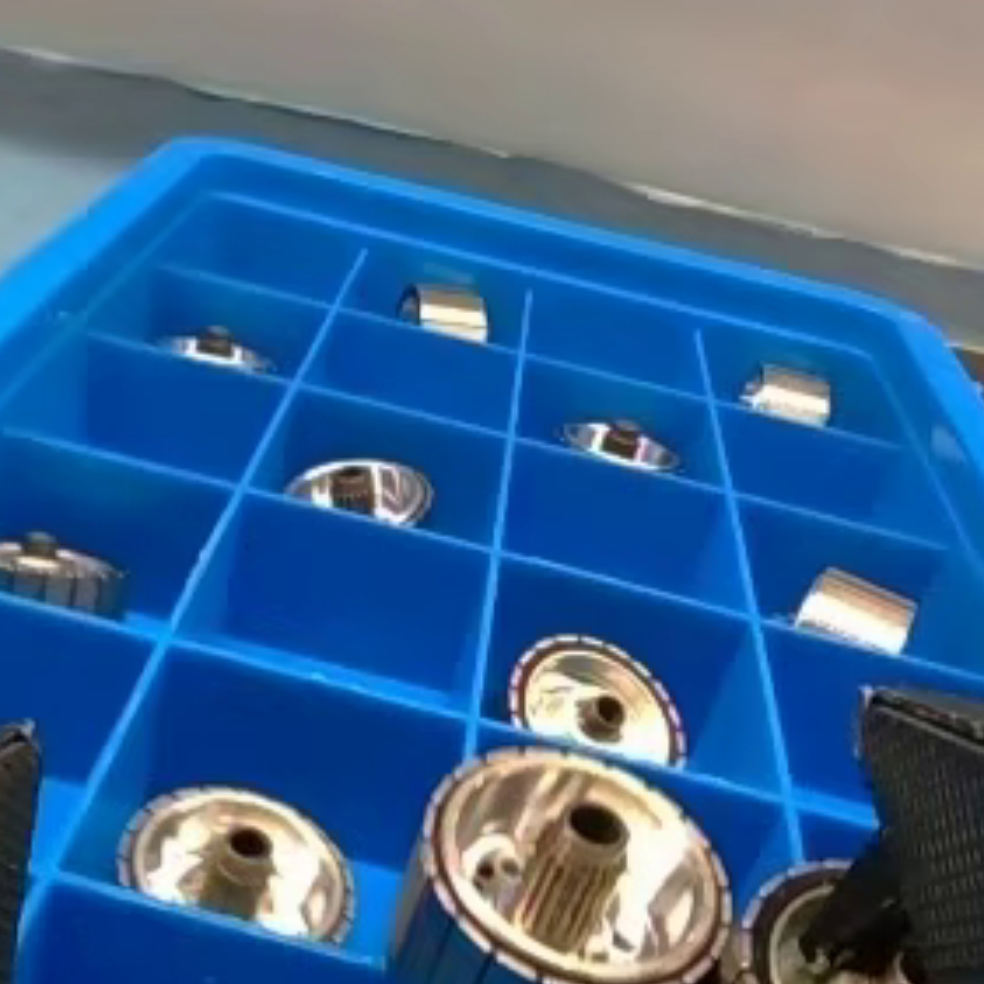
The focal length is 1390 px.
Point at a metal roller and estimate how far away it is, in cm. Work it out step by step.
Location: (565, 901)
Endpoints: (407, 874), (710, 974)
Size in the image = √((710 − 407)² + (974 − 874)²) = 319 px
Actual size ≈ 3.3 cm
Distance = focal length × actual size / size in the image = 1390 × 3.3 / 319 = 14.4 cm
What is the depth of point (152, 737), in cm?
21.0
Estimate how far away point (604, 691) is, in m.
0.243
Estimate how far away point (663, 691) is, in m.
0.250
